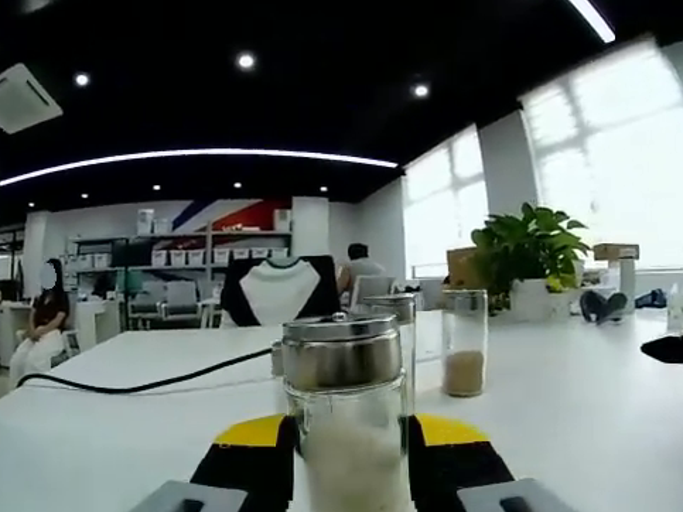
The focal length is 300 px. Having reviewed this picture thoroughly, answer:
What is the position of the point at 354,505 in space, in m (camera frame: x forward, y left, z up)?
(0.078, -0.004, -0.088)

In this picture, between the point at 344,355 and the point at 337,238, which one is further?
the point at 337,238

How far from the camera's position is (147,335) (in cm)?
71.0

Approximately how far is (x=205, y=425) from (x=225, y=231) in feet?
15.862

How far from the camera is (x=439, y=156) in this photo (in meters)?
3.576

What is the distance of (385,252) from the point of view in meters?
4.874

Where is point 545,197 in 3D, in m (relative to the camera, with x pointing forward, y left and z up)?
(2.134, -1.770, 0.565)

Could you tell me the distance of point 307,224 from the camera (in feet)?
17.059

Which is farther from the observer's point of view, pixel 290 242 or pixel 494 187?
pixel 290 242

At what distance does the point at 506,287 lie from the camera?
0.790 meters

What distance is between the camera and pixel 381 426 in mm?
84

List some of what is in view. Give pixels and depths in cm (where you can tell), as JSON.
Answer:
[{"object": "white table", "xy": [75, 444]}, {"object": "seasoning bottle", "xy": [345, 416], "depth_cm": 8.2}, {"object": "black cable", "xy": [123, 391]}]

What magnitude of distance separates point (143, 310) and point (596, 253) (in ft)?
15.530

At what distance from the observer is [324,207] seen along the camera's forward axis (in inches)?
212.96

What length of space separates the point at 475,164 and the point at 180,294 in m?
4.188

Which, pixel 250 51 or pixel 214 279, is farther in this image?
pixel 214 279

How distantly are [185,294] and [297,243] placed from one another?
205.3 centimetres

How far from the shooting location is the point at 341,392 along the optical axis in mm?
82
